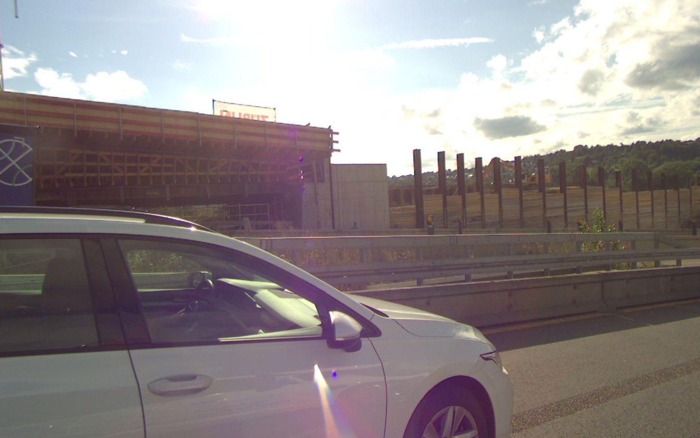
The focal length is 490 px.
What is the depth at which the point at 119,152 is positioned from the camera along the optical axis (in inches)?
977

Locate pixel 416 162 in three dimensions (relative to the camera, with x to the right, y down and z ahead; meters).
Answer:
(4.21, -3.55, 32.08)

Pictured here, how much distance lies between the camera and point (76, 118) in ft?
63.7

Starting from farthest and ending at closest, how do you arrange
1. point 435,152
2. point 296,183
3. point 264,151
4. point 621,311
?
point 435,152 → point 296,183 → point 264,151 → point 621,311

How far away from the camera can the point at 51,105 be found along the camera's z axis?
741 inches

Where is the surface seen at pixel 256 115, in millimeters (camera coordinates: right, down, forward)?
(-4851, -5115, 24612)

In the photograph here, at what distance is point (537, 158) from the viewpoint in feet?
133

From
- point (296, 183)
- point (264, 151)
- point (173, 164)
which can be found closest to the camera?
point (173, 164)

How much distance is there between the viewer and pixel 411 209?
32.2 m

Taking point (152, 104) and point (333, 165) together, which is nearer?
point (152, 104)

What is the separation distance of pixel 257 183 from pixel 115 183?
25.2 feet

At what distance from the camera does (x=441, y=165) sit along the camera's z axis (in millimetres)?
33386

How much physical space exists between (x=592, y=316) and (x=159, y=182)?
21.1 m

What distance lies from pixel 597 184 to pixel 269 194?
31.7 metres

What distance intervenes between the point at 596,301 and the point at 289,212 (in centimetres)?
2130

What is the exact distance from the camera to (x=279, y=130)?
83.7ft

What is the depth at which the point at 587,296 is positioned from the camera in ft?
27.1

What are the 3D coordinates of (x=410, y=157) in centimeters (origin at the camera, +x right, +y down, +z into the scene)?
(383, -386, 3210)

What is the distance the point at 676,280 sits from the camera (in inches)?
391

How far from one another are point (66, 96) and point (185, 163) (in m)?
6.58

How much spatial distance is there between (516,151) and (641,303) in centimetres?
3132

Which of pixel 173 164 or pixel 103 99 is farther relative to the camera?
pixel 173 164
